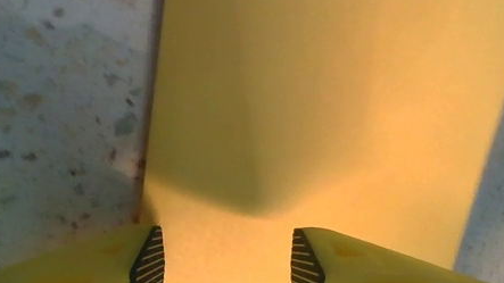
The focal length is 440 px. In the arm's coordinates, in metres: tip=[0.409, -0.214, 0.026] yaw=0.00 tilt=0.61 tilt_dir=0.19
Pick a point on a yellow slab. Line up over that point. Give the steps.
Yellow slab: at (341, 46)
Going straight down, the gripper lands at: (213, 232)
Offset right in the picture: about 0.031 m
Offset up in the picture: about 0.038 m
Picture right, in the arm's axes = (cos(yaw), sin(yaw)) = (cos(0.00), sin(0.00)) = (1.000, 0.000)
Picture up, in the arm's axes = (-sin(yaw), cos(yaw)) = (0.000, 1.000)
Move = offset right * picture right + offset up * picture up = 0.031 * (1.000, 0.000) + 0.038 * (0.000, 1.000) = (0.031, 0.038) m
Goal = tip + move = (0.409, -0.214) + (0.031, 0.038) = (0.440, -0.176) m
Length of the move = sqrt(0.031^2 + 0.038^2) = 0.049 m
Lined up to begin with (within 0.02 m)? 0.049 >= 0.02, so no
